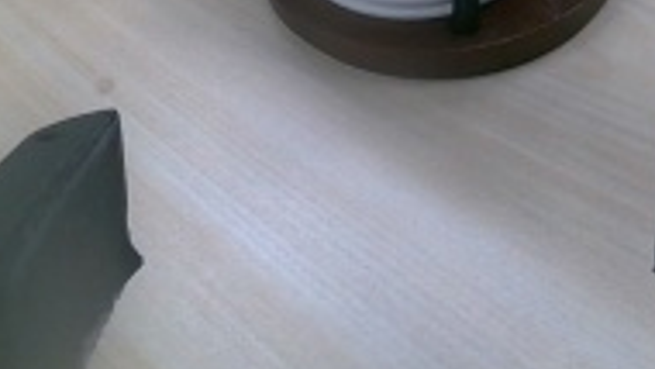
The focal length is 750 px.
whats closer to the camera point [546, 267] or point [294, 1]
point [546, 267]
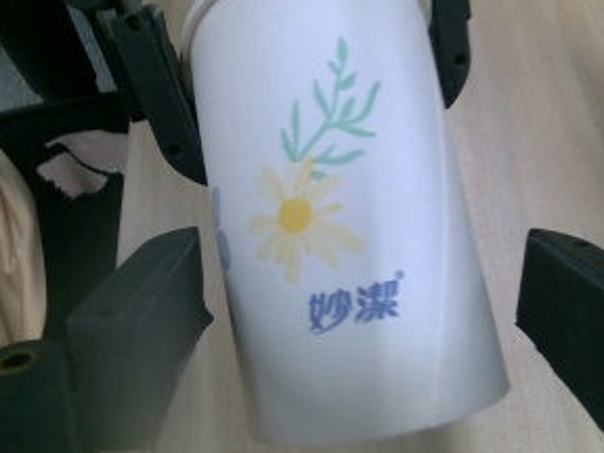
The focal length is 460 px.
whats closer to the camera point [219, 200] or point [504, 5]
point [219, 200]
